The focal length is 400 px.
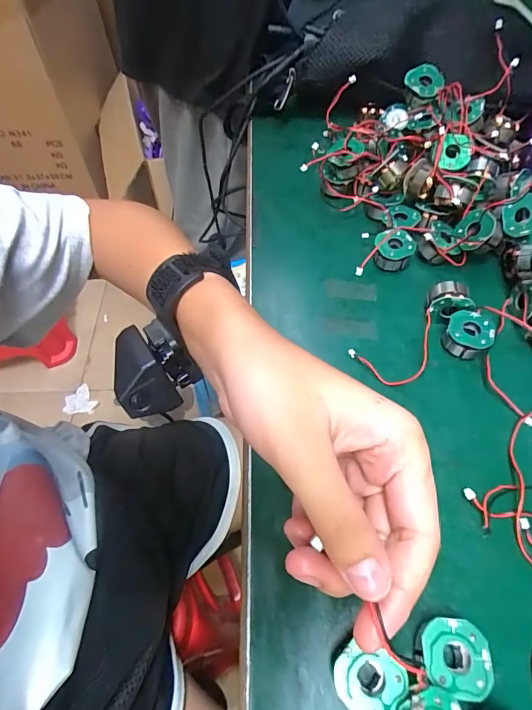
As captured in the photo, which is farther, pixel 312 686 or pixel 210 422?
pixel 210 422

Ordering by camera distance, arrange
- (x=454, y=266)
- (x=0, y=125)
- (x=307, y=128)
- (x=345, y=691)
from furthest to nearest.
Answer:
1. (x=0, y=125)
2. (x=307, y=128)
3. (x=454, y=266)
4. (x=345, y=691)

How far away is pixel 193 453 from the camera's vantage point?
462mm

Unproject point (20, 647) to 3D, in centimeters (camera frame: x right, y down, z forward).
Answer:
(-15.7, 18.6, 25.8)

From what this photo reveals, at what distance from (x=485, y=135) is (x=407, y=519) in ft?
1.157

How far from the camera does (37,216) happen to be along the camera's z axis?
272 millimetres

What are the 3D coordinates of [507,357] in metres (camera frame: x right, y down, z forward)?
(0.172, 0.002, 0.290)

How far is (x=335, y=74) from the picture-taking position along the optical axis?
41.4cm

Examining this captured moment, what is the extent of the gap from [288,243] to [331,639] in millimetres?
300

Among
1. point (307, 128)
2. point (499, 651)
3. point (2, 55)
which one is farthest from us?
point (2, 55)

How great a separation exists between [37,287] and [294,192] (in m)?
0.254

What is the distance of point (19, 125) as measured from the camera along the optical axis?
123.4 cm

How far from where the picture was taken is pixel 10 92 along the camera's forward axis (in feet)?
3.855

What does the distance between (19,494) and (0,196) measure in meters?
0.203

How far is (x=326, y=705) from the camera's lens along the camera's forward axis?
0.195 metres

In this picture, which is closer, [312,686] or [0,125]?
[312,686]

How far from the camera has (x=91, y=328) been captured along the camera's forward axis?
4.250ft

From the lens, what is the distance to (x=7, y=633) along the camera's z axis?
256mm

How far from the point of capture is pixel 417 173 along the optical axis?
0.342 m

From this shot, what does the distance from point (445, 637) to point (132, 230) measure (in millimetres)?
305

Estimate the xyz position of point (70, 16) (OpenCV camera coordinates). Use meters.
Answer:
(-0.576, -0.997, 1.186)

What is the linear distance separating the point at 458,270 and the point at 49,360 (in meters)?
1.191

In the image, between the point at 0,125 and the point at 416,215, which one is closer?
the point at 416,215
